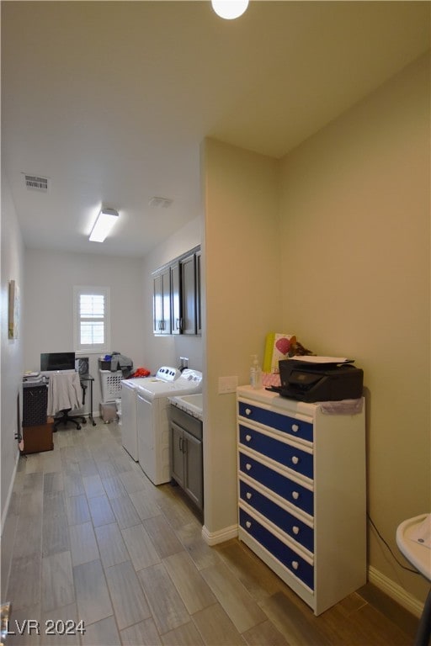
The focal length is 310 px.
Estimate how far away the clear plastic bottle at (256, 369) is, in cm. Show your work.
Edges: (255, 355), (255, 388)
True span: about 23.1 cm
Span in the image = 388 - 355 = 33 px
Depth = focal length * true span / span in the image = 310 * 23.1 / 33 = 217.0 cm
